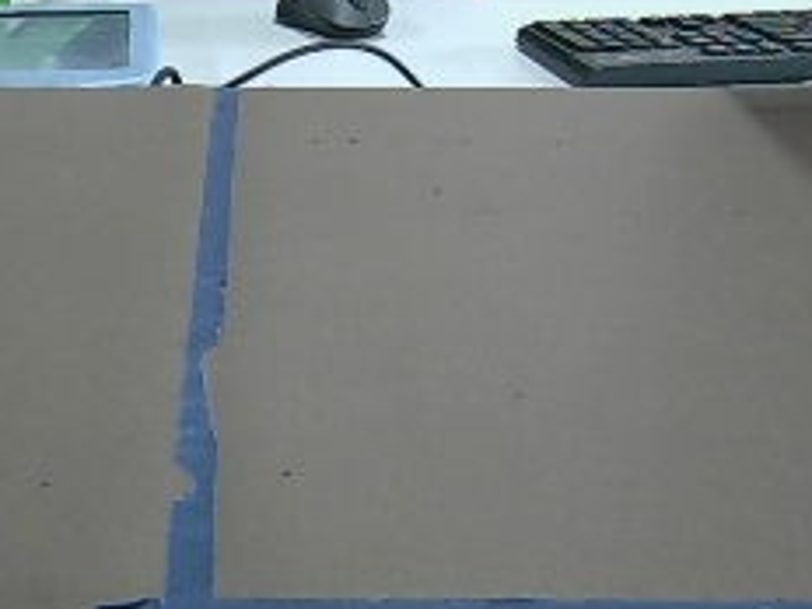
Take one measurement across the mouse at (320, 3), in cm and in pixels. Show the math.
Actual span ≈ 8.5 cm
Opposite edges: (278, 3), (386, 3)
Span in pixels = 386 − 278 = 108 px
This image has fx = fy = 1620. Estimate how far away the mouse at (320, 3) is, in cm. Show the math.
Depth = focal length × actual span / span in pixels = 1620 × 8.5 / 108 = 127.5 cm
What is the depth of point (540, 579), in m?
0.331
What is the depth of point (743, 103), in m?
0.661
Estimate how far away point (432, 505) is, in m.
0.358
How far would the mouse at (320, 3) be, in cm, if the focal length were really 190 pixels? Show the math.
Depth = focal length × actual span / span in pixels = 190 × 8.5 / 108 = 15.0 cm
